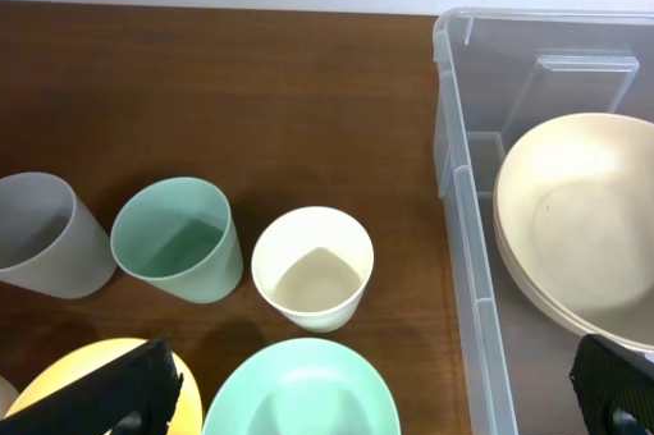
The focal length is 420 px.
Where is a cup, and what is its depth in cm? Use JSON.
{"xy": [175, 245], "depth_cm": 33.6}
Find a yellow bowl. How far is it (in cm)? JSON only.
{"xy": [92, 356], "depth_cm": 27.0}
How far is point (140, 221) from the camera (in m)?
0.293
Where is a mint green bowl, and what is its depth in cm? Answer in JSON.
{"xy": [306, 394], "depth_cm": 30.1}
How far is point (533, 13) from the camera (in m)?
0.320
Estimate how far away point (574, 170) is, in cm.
38.2
